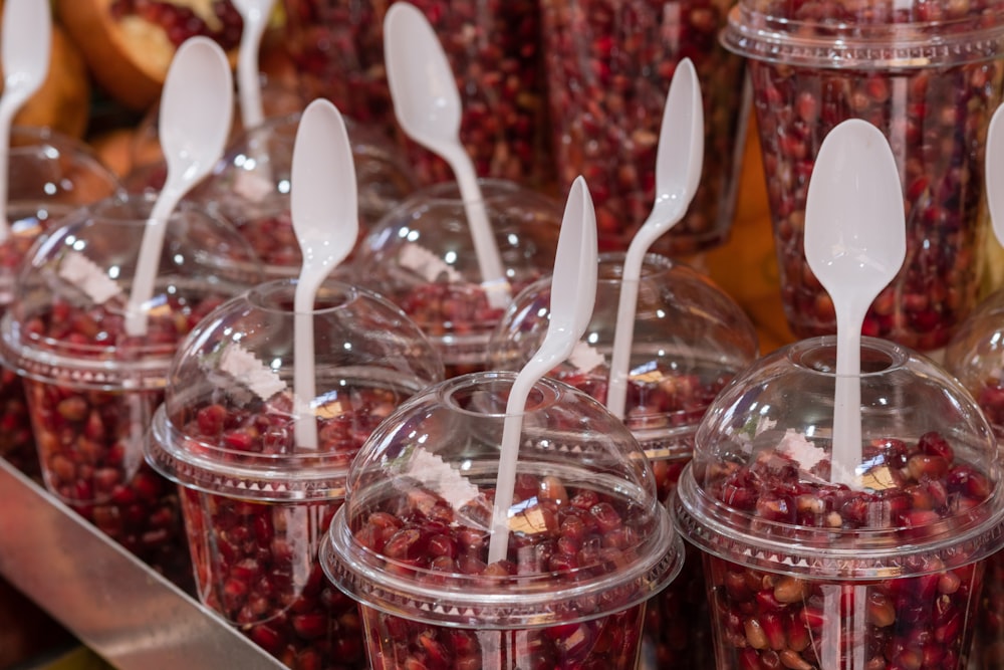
Q: Say the depth of the plastic dome lid at <460, 496>. Report lengths in mm. Digits only.
A: 585
Q: Estimate the camera's range to the surface at <202, 433>. Report lengths in mm. Digits only.
A: 677
Q: Can you tell if the white plastic spoon at <554, 343> is more than 1000mm away from the camera?
A: No
